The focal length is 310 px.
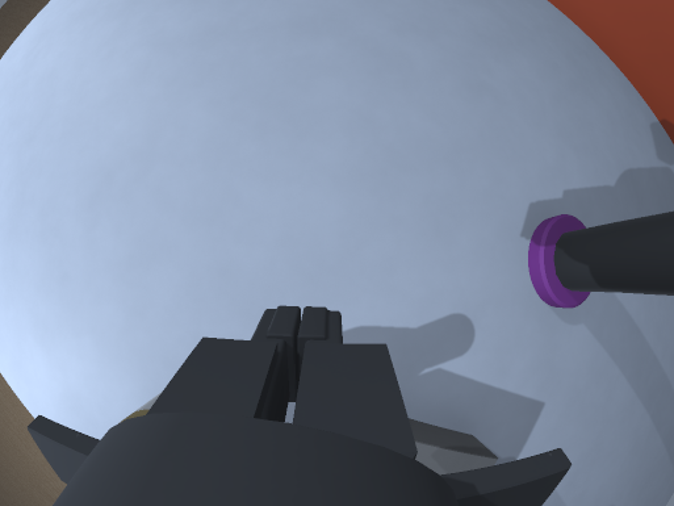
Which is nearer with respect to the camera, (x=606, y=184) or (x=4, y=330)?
(x=4, y=330)

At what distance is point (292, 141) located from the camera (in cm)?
24.4

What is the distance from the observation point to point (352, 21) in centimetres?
26.4

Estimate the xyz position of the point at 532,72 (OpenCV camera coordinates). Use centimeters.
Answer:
(23.8, -21.8, 28.0)

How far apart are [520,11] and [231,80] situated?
16.12 inches

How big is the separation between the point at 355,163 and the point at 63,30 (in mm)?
477

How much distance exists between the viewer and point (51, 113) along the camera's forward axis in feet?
0.745

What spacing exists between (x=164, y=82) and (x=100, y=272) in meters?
0.192

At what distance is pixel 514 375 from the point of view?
242mm

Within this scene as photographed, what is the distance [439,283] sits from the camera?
243 mm

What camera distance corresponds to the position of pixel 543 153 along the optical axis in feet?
0.876

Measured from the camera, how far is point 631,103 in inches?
11.95

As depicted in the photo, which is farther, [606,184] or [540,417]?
[606,184]

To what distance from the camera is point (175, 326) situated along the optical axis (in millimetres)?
222

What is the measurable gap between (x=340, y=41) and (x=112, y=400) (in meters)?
0.406

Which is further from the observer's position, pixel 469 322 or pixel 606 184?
pixel 606 184

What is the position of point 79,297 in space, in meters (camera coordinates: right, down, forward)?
(-0.237, 0.039, 0.215)

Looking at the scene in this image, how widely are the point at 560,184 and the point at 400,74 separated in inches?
7.89

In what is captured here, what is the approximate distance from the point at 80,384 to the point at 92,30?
16.89 inches

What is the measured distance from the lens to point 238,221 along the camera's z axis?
23.4 cm

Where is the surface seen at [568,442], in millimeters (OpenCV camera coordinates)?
(271, 213, 241)
